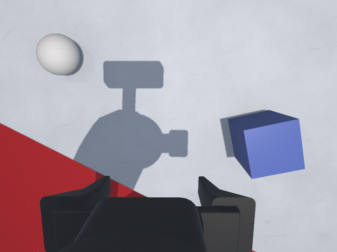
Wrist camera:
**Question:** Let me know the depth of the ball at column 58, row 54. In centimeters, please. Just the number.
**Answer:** 21.5

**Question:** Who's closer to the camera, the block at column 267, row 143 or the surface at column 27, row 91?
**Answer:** block at column 267, row 143

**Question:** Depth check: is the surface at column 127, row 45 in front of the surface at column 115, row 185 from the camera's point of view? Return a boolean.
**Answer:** True

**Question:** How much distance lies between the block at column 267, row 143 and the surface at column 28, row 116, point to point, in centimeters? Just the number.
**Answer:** 27.5

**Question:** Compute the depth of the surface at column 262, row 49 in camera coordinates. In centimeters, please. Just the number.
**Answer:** 24.5

